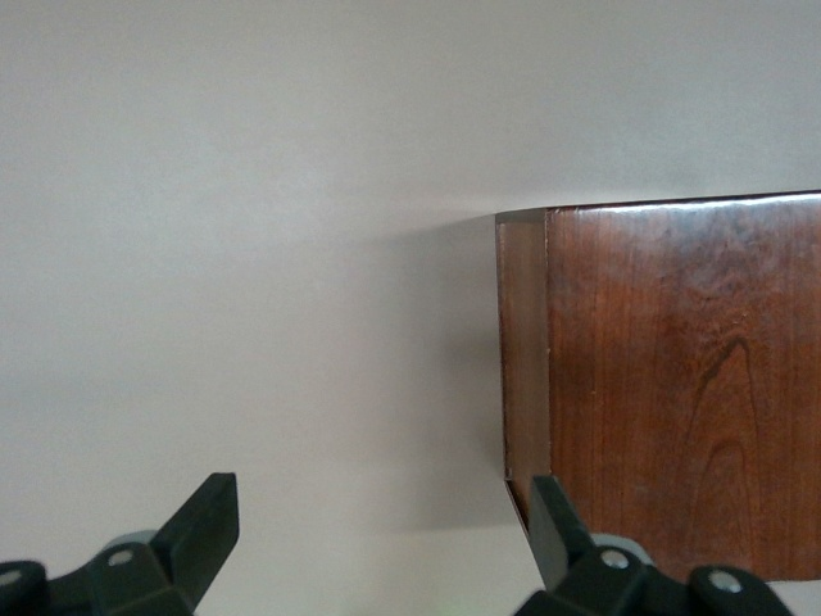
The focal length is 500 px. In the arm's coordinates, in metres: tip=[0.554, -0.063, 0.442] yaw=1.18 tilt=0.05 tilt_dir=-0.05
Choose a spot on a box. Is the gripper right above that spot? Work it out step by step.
Box: at (681, 386)
Going straight down, the gripper lands at: (400, 313)
Error right in the image ≈ 0.236 m
Error up in the image ≈ -0.036 m
Image right, in the arm's axes = (cos(yaw), sin(yaw)) = (cos(1.18), sin(1.18)) = (0.381, 0.925)
Image up, in the arm's axes = (-sin(yaw), cos(yaw)) = (-0.925, 0.381)
Move = error right · image right + error up · image up = 0.236 · (0.381, 0.925) + (-0.036) · (-0.925, 0.381) = (0.123, 0.205) m
Goal = tip + move = (0.554, -0.063) + (0.123, 0.205) = (0.677, 0.142) m
Distance to move = √(0.123² + 0.205²) = 0.239 m
Lined up (within 0.02 m)? 0.239 ≥ 0.02, so no
